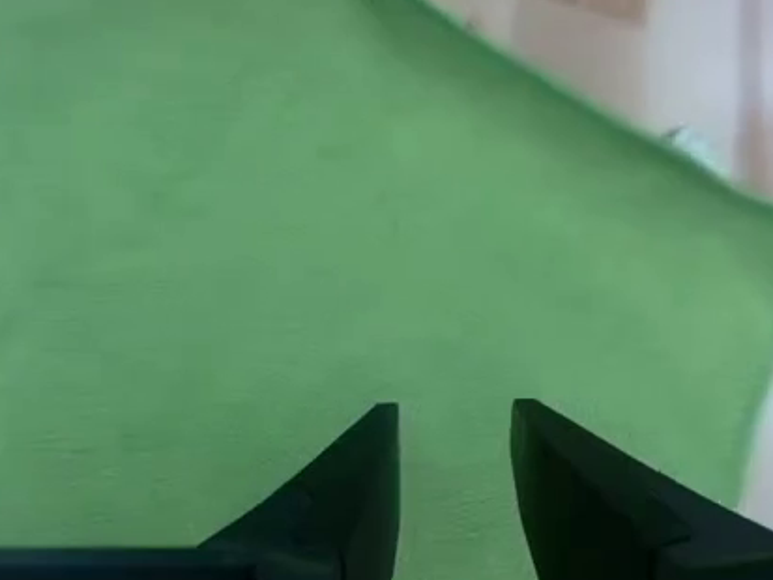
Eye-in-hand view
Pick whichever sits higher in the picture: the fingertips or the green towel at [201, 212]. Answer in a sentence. In the picture, the green towel at [201, 212] appears higher than the fingertips.
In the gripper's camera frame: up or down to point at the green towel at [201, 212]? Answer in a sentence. I'd say up.
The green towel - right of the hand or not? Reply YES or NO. NO
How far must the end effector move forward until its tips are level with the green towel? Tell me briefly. 4.5 cm.
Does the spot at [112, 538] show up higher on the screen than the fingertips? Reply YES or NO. NO.
